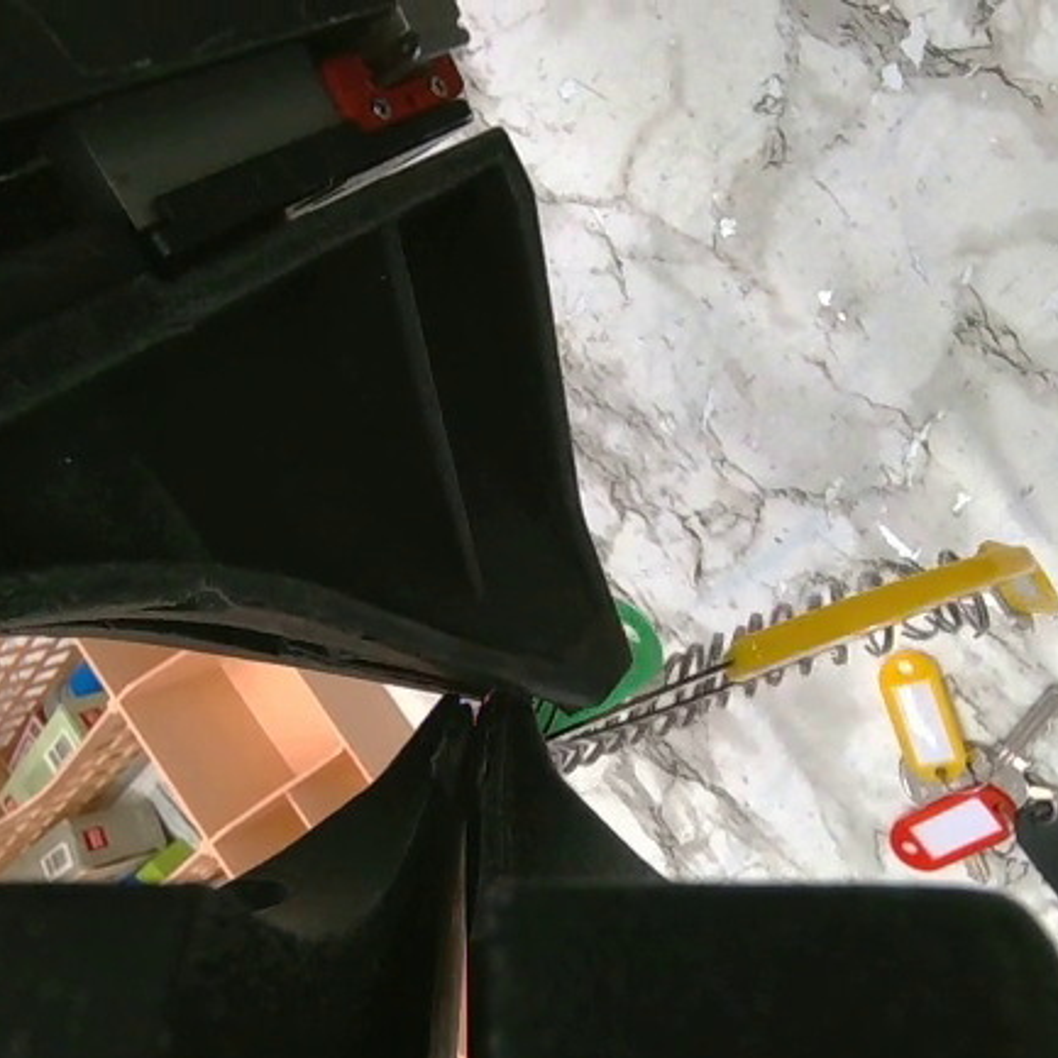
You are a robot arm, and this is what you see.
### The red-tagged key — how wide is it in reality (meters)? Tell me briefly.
0.023m, roughly.

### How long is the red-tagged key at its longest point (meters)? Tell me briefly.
Approximately 0.049m.

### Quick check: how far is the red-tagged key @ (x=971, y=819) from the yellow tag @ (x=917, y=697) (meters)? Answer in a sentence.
My estimate is 0.048m.

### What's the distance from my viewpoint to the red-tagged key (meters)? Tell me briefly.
Somewhere near 0.340m.

